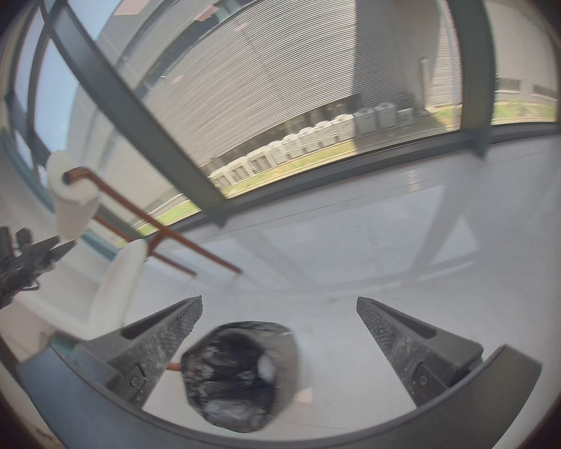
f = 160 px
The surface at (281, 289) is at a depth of 59.9 centimeters.
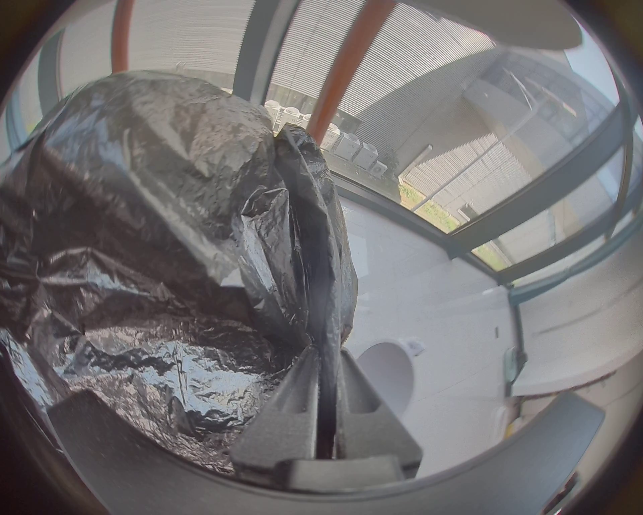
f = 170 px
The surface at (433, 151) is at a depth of 65.0 centimeters.
